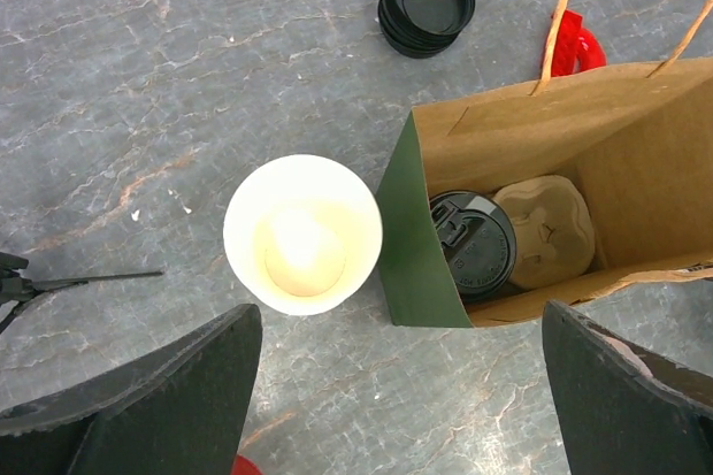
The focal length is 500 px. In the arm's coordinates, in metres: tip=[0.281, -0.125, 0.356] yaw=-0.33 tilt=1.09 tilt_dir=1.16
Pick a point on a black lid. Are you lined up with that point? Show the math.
Black lid: at (474, 229)
Spot straight below the gripper: (349, 341)
Gap right in the image: about 0.088 m
Gap up in the image: about 0.082 m
Image right, in the arm's axes = (cos(yaw), sin(yaw)) = (cos(-0.33), sin(-0.33)) = (0.946, -0.324)
Image up, in the arm's axes = (-sin(yaw), cos(yaw)) = (0.324, 0.946)
Move = gap right * image right + gap up * image up = 0.088 * (0.946, -0.324) + 0.082 * (0.324, 0.946) = (0.110, 0.049) m
New position = tip + move = (0.281, -0.125) + (0.110, 0.049) = (0.391, -0.076) m
Distance to move = sqrt(0.110^2 + 0.049^2) = 0.120 m
Lined up (within 0.02 m)? 0.120 >= 0.02, so no
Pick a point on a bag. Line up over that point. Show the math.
Bag: at (673, 143)
Spot straight below the gripper: (349, 341)
Gap right in the image: about 0.222 m
Gap up in the image: about 0.135 m
Image right, in the arm's axes = (cos(yaw), sin(yaw)) = (cos(-0.33), sin(-0.33)) = (0.946, -0.324)
Image up, in the arm's axes = (-sin(yaw), cos(yaw)) = (0.324, 0.946)
Move = gap right * image right + gap up * image up = 0.222 * (0.946, -0.324) + 0.135 * (0.324, 0.946) = (0.254, 0.056) m
New position = tip + move = (0.281, -0.125) + (0.254, 0.056) = (0.535, -0.069) m
Distance to move = sqrt(0.254^2 + 0.056^2) = 0.260 m
Lined up before moving (within 0.02 m)? 0.260 >= 0.02, so no
